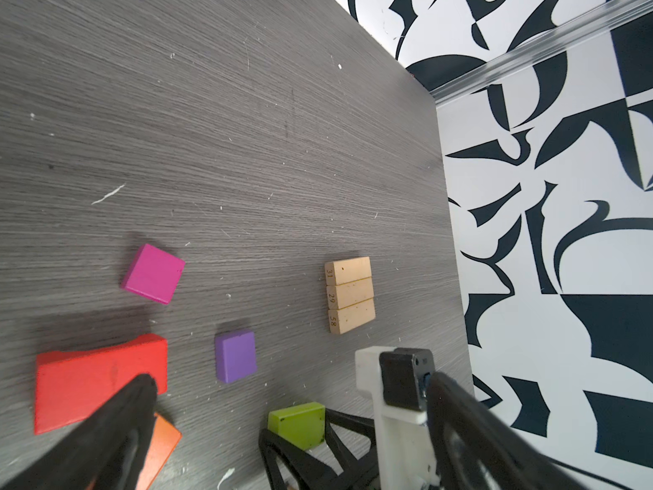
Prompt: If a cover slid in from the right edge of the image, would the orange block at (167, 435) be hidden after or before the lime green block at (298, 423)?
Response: after

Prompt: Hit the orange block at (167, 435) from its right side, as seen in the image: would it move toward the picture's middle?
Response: no

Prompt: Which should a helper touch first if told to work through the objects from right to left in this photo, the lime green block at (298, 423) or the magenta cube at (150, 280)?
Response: the lime green block

